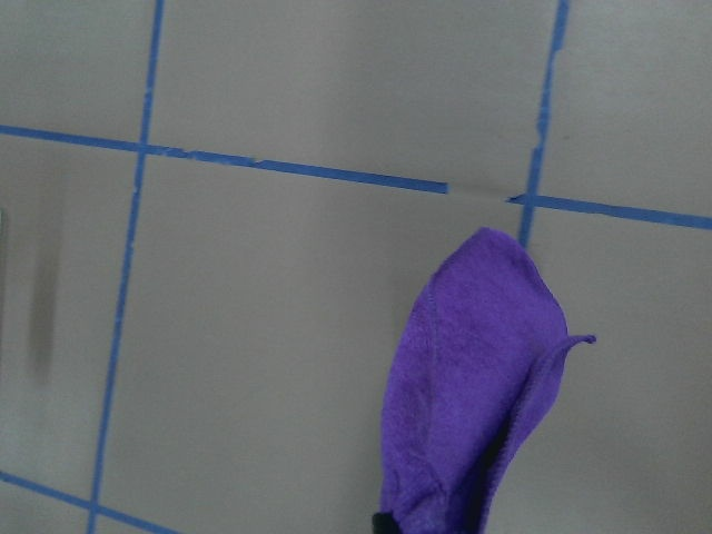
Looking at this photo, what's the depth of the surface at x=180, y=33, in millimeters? 535 millimeters
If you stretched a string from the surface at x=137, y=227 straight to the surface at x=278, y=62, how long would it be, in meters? 0.227 meters
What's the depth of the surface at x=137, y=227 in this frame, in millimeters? 548 millimeters
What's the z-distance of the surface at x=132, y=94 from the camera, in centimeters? 54.8 centimeters
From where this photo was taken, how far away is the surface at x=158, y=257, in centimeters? 54.2 centimeters
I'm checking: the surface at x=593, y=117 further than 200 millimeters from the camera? Yep
